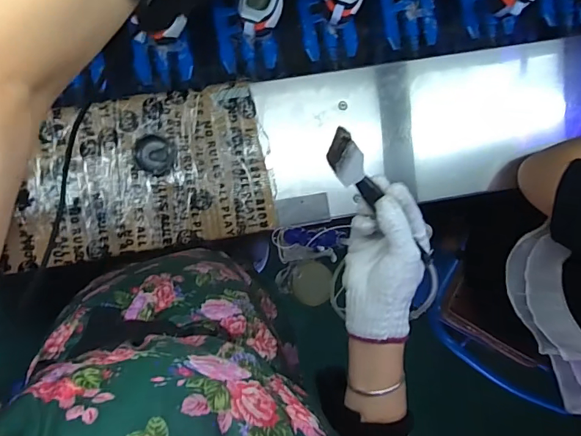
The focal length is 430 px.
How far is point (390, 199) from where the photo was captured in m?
0.416

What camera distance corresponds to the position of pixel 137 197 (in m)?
0.677

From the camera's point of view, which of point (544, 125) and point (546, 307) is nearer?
point (546, 307)

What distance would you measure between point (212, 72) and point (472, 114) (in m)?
1.063

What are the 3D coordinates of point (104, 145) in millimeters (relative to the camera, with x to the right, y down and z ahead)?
(-288, -112, 666)

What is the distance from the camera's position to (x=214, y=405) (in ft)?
0.832

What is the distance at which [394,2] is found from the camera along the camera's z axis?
2.417 ft

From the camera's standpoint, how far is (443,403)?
1.270 metres

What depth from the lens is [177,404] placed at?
0.786 ft

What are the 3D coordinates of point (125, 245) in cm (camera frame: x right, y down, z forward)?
(-25.9, 4.3, 67.2)

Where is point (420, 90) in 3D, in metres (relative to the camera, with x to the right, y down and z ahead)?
(0.479, -0.473, 1.625)

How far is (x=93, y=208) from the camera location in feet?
2.203

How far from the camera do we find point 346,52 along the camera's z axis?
736 millimetres

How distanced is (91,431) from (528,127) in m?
1.580

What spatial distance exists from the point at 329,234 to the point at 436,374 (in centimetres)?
89.4

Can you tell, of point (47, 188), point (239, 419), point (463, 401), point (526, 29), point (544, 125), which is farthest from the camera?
point (544, 125)

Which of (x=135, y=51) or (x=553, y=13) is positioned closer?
(x=135, y=51)

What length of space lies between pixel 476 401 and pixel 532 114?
0.920 metres

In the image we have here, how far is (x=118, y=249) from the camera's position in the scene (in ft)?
2.214

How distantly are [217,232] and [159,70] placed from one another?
0.913 ft

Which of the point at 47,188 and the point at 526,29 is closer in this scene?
the point at 47,188

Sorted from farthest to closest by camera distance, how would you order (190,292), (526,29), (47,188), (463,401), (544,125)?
(544,125) → (463,401) → (526,29) → (47,188) → (190,292)

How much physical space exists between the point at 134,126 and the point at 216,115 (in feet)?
0.422
